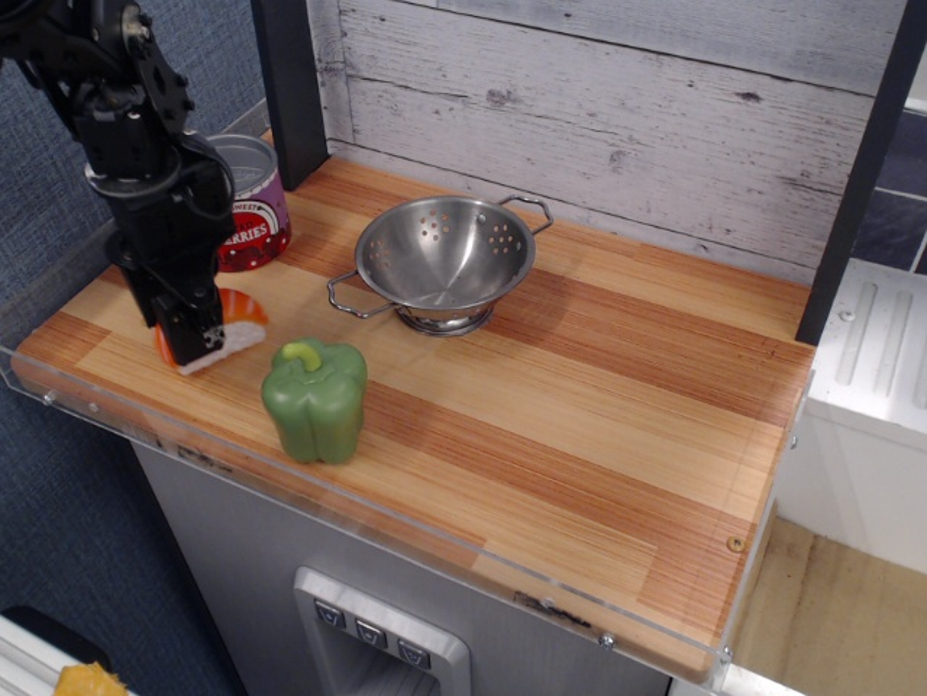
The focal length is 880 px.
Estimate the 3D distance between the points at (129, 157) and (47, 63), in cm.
5.5
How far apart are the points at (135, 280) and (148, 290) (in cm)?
1.1
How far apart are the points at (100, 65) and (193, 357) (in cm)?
16.8
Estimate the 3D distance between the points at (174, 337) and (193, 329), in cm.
0.9
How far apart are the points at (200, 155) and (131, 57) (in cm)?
6.5
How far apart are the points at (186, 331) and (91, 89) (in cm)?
11.8
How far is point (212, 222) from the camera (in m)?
0.421
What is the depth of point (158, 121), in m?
0.367
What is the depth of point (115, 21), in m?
0.325
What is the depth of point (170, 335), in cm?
43.3
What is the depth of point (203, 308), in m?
0.400
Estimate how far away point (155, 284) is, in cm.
46.5
